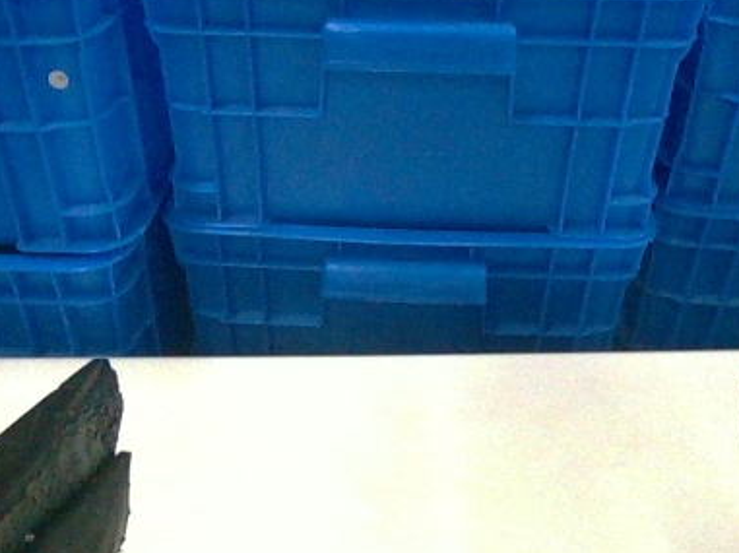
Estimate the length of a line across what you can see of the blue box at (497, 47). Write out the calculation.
Physical size ~ 29.1 cm
Endpoints: (156, 38), (683, 53)
Size in pixels = sqrt((683 - 156)**2 + (53 - 38)**2) = 527 px
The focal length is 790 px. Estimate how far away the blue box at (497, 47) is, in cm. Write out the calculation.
Distance = focal length * physical size / size in pixels = 790 * 29.1 / 527 = 43.6 cm
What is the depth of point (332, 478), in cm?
39.7
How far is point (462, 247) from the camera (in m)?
0.49
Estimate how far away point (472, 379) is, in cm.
45.6
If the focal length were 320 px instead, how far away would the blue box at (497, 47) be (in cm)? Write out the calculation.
Distance = focal length * physical size / size in pixels = 320 * 29.1 / 527 = 17.7 cm
